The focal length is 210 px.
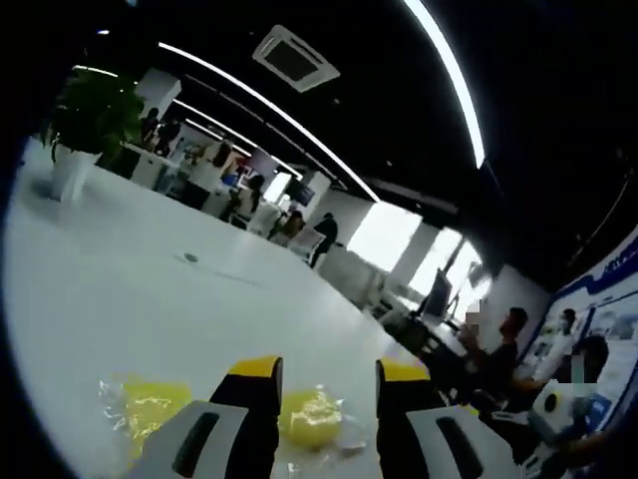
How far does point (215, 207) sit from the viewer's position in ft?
9.045

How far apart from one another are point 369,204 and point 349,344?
5850 millimetres

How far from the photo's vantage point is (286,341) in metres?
0.385

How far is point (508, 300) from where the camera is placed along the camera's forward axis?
3.106 metres

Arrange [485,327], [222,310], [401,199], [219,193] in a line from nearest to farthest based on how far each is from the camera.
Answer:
[222,310] → [219,193] → [485,327] → [401,199]

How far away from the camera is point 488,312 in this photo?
10.866 feet

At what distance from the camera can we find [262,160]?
2.929m

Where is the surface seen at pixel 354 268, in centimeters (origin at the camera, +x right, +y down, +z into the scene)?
(19.0, 5.4, 162.4)

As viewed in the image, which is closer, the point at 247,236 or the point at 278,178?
the point at 247,236

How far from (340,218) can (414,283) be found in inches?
119.23

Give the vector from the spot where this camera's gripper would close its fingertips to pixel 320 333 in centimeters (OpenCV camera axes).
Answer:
(-2.0, 12.5, 37.3)

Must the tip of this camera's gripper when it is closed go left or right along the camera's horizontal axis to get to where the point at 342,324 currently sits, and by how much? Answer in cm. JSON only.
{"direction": "right", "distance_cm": 4.2}

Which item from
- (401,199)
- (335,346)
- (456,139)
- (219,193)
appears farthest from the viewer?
(401,199)

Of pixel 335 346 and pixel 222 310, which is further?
pixel 335 346

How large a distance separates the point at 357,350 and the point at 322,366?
6.74 inches

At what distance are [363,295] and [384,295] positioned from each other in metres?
0.814

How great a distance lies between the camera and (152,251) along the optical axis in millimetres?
339

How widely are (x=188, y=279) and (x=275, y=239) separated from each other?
3.046m

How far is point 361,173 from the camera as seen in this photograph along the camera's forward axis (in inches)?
182.53

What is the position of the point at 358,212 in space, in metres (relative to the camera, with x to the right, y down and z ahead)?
(0.842, -1.464, 6.067)

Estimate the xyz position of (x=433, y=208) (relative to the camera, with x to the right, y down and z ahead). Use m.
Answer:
(2.258, -1.175, 4.120)

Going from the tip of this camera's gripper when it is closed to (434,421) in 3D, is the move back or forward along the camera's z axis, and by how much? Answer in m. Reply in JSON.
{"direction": "back", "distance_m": 0.075}

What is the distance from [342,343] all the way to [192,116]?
6.918 metres

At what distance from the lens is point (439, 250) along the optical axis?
442.6 centimetres

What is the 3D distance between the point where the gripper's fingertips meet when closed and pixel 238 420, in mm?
78

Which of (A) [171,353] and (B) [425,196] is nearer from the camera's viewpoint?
(A) [171,353]

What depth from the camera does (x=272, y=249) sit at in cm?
103.9
